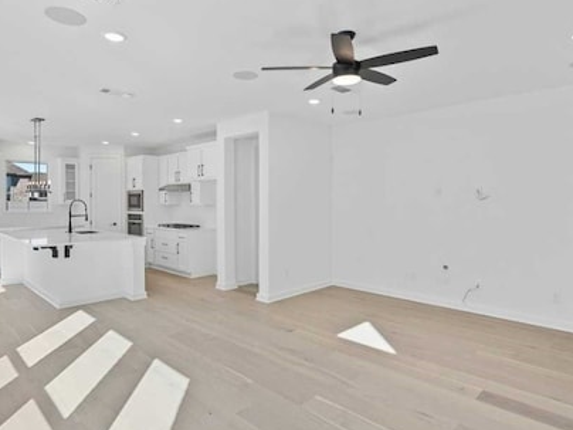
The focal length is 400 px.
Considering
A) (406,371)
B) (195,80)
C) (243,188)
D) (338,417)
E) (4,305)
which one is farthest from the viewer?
(243,188)

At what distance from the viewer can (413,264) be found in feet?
18.8

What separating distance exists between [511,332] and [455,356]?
1.11m

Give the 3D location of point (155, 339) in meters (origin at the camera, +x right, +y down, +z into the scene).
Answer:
(-1.31, 1.24, 3.98)

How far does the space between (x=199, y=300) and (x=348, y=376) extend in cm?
289

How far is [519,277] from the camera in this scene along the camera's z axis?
15.8 feet

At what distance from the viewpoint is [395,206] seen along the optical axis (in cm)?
589

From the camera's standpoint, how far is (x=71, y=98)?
15.7ft

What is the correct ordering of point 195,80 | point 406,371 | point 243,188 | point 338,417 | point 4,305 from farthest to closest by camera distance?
point 243,188, point 4,305, point 195,80, point 406,371, point 338,417

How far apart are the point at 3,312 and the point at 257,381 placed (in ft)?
12.0

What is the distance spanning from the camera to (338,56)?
8.90 feet

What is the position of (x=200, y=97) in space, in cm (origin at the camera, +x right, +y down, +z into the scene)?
(-103, -141, 471)

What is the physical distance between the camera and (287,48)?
10.5 ft

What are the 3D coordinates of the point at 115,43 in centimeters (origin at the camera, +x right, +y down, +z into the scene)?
(-136, -136, 309)

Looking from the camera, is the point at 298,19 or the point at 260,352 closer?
the point at 298,19

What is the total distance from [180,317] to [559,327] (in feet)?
14.1

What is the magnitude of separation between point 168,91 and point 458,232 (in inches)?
160

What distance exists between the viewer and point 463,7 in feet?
8.40

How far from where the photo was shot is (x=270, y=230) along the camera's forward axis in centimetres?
552

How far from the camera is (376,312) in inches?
200

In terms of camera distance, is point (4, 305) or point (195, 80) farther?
point (4, 305)

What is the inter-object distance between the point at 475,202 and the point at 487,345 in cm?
191

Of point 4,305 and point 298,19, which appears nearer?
point 298,19
